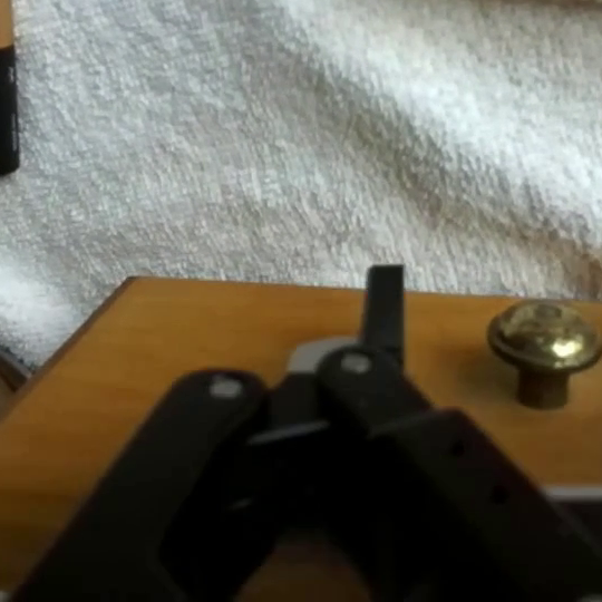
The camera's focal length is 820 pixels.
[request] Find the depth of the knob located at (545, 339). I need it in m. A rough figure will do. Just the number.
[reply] 0.15
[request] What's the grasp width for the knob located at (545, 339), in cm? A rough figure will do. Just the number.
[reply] 2
